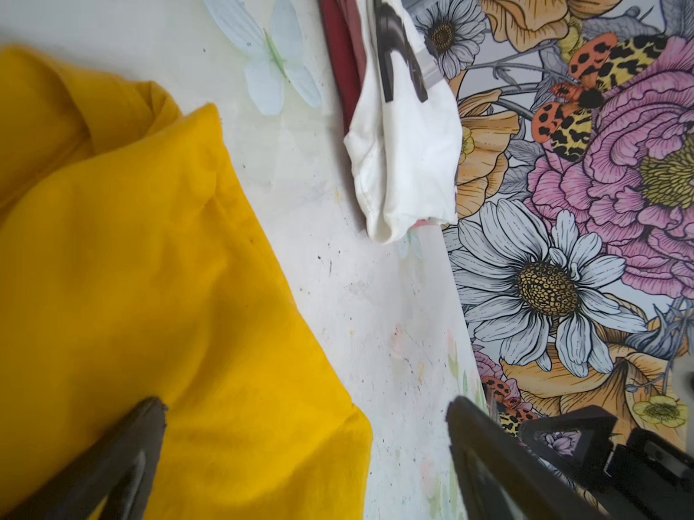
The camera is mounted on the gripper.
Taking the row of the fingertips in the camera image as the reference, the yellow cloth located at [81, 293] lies above it.
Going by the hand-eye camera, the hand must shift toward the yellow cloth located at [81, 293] up.
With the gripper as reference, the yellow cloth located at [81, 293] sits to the left.
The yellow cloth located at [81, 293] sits 8.3 cm from the camera.
